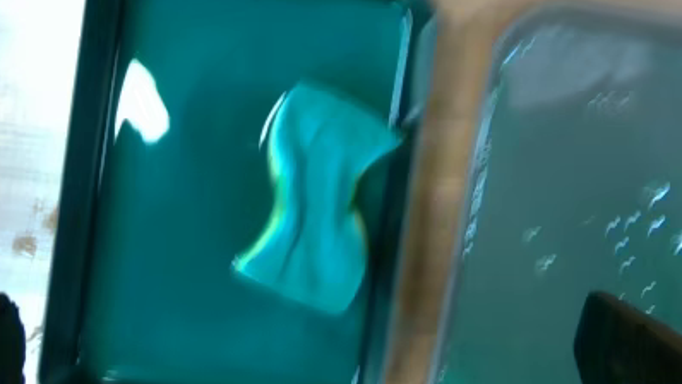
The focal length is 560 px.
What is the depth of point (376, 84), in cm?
33.2
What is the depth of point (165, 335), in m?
0.338
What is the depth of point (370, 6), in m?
0.330
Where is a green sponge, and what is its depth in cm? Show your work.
Position in the image: (305, 261)
Edges: (290, 299), (342, 97)
Apparent span = sqrt((342 - 290)^2 + (299 - 97)^2) = 209 px
Actual span: about 11.5 cm
Distance from the camera = focal length * actual span / apparent span = 560 * 11.5 / 209 = 30.8 cm
